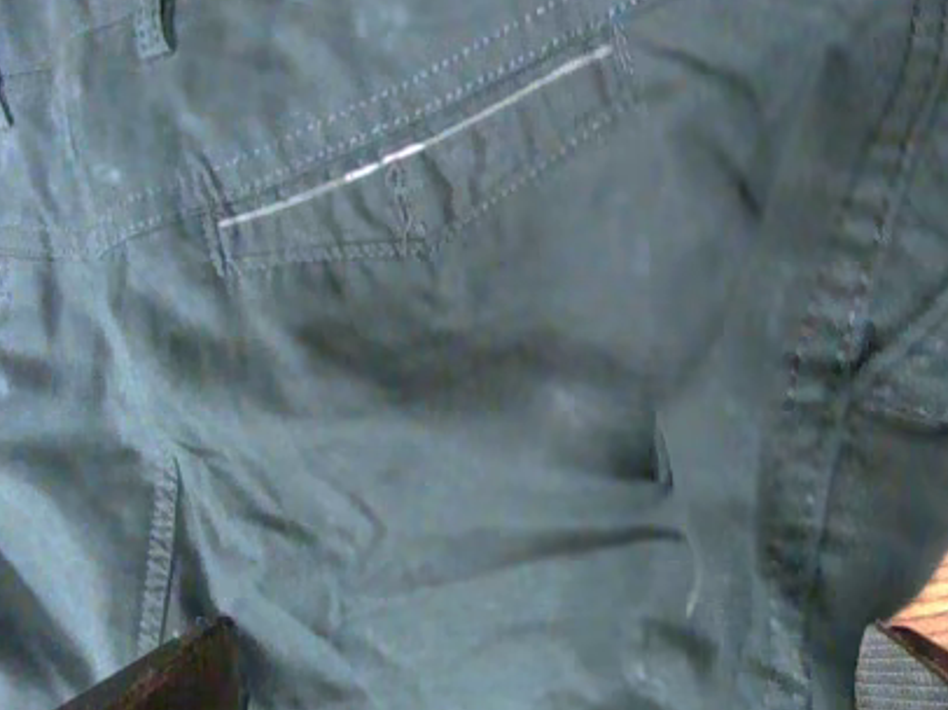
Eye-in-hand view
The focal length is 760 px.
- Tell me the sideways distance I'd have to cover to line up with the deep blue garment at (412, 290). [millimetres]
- left 44 mm
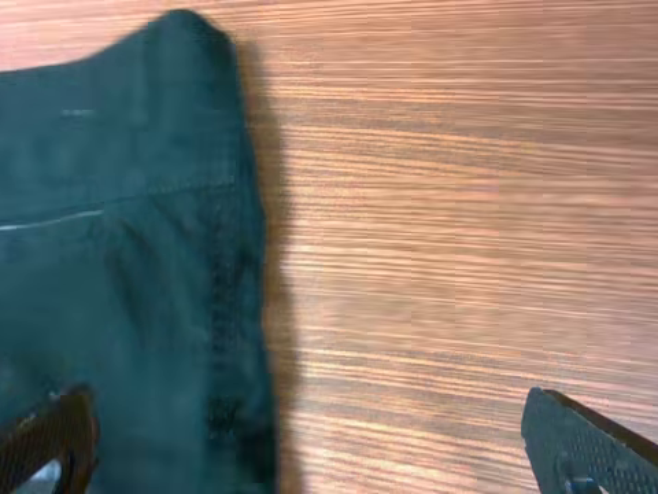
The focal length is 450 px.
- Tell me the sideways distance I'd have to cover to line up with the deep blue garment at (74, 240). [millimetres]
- left 122 mm
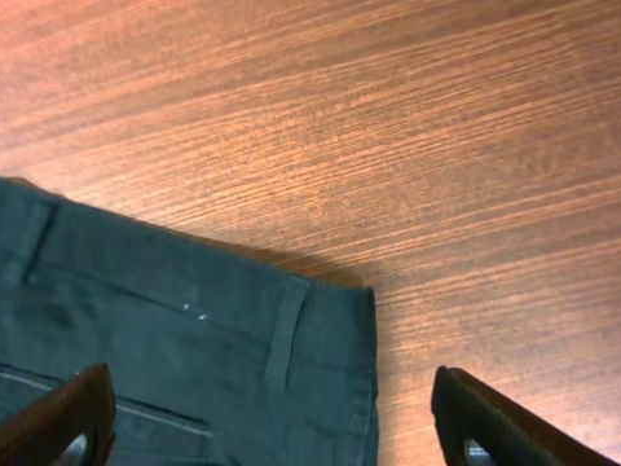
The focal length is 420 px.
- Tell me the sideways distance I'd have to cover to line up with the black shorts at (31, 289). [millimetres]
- left 142 mm
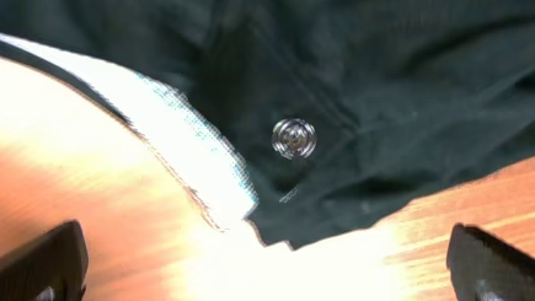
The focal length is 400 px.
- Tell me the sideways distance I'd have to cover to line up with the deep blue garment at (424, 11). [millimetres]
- right 66 mm
